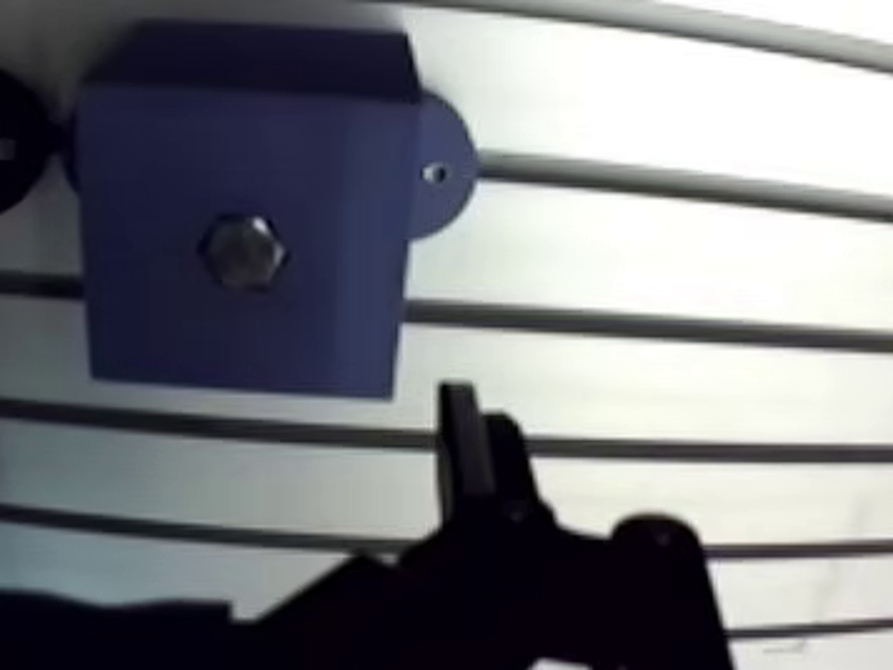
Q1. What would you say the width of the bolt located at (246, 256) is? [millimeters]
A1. 19 mm

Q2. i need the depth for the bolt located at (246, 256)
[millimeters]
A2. 210 mm

